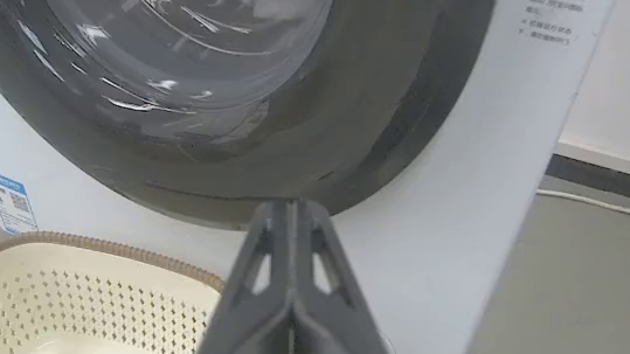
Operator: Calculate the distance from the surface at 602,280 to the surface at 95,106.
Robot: ~28.9 in
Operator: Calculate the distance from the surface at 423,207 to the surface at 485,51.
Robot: ~5.4 in
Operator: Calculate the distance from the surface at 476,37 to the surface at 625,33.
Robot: ~26.4 in
